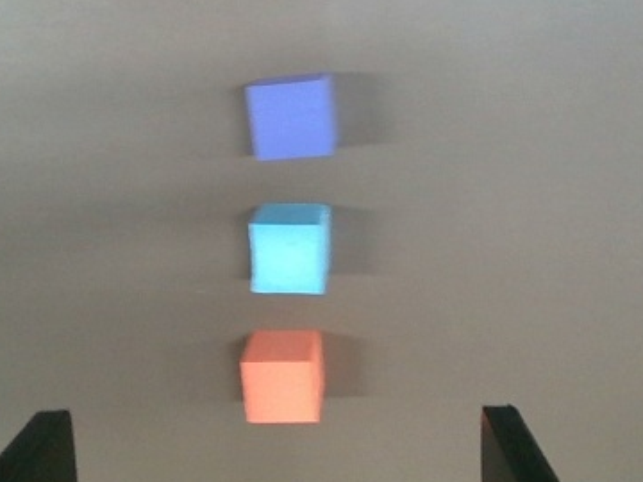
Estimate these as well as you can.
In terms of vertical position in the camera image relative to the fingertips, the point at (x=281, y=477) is further down.
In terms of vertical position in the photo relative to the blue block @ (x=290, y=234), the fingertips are further down.
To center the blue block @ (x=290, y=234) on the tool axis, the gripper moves 0.013 meters left and 0.043 meters down.
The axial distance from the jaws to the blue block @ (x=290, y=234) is 0.405 meters.
